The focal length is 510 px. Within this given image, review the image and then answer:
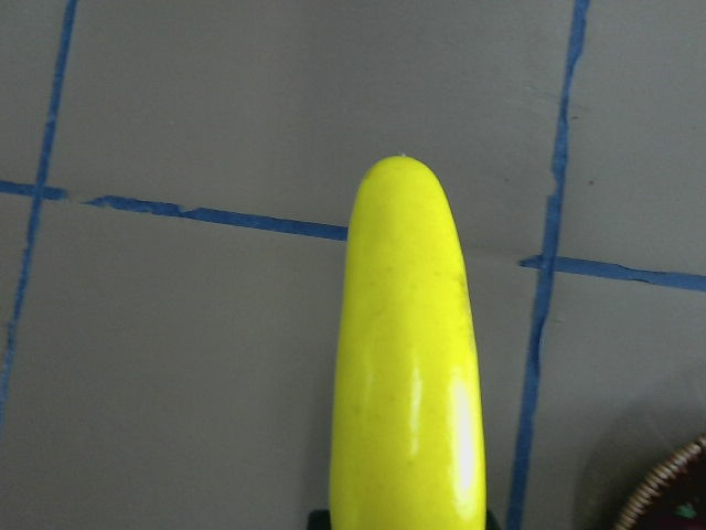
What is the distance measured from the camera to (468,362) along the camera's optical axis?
0.14 meters

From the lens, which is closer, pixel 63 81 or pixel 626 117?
pixel 626 117

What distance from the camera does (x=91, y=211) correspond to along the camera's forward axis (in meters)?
0.41

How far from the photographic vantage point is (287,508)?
36.2 cm

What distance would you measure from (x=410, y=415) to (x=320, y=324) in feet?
0.80

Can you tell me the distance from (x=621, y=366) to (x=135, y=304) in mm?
350

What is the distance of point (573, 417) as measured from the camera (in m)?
0.33

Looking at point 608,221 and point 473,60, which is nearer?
point 608,221

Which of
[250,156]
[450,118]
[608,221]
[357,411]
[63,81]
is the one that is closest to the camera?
[357,411]

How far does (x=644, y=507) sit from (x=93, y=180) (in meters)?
0.44

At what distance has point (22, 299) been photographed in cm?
41.1

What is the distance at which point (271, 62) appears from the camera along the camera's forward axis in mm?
389

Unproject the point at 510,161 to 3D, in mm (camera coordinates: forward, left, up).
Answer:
(353, -108, 70)

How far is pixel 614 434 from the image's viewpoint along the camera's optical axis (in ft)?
1.08

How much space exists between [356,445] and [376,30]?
330mm

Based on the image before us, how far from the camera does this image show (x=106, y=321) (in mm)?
396

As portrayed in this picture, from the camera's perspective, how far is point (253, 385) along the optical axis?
1.223 feet

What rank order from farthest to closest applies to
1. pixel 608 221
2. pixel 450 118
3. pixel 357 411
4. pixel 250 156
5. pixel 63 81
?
pixel 63 81 > pixel 250 156 > pixel 450 118 > pixel 608 221 > pixel 357 411

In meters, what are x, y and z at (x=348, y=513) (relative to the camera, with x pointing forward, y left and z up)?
(0.126, 0.002, -0.062)

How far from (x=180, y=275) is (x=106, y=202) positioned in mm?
87

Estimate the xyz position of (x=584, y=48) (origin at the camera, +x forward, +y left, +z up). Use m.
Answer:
(0.350, -0.158, 0.148)

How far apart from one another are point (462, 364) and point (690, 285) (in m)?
0.27

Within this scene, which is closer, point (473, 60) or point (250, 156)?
point (473, 60)
